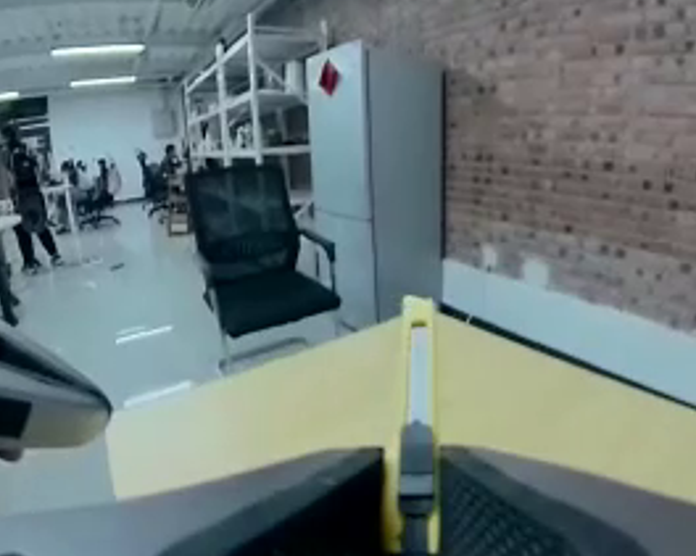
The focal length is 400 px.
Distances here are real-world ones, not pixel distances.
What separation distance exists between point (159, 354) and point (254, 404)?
6.264 ft

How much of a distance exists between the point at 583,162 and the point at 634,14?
2.026ft

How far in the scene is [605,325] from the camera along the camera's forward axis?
1.494m

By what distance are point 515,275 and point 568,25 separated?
3.883ft

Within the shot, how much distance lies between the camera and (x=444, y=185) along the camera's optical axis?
83.41 inches

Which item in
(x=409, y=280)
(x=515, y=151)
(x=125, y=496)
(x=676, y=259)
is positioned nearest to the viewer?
(x=125, y=496)

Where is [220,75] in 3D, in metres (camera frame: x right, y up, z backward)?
(-1.118, 1.674, -3.105)

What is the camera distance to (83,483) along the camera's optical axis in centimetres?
131.5

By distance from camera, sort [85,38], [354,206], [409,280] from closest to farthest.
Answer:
[354,206]
[409,280]
[85,38]

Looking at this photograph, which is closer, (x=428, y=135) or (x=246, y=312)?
(x=246, y=312)

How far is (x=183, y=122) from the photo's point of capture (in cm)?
522.3

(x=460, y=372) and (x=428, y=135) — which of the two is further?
(x=428, y=135)

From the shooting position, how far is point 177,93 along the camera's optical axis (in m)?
5.173

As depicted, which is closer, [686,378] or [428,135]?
[686,378]

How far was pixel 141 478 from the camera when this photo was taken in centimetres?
40.6

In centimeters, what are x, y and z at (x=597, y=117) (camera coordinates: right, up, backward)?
(97.0, 63.7, -130.3)

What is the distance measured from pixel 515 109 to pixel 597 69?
0.430m

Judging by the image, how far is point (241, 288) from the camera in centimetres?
173.1

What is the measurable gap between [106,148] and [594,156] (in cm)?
577.4

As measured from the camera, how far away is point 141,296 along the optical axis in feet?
9.860

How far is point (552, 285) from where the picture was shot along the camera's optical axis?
1.687 m

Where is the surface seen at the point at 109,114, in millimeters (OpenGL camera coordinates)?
(-3289, 2128, -4891)

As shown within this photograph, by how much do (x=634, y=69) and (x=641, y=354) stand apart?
1.152m
